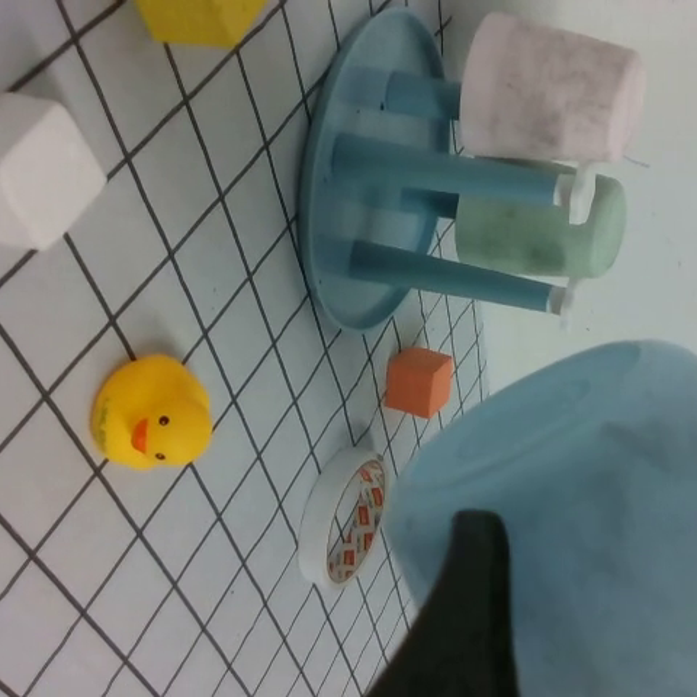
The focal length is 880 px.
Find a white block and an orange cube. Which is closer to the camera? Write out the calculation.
White block: at (28, 169), depth ≈ 26.2 cm
Orange cube: at (420, 382), depth ≈ 62.1 cm
Compare the depths: 26.2 < 62.1
Closer to the camera: white block
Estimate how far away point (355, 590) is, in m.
0.670
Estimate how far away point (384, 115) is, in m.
0.533
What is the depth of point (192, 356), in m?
0.404
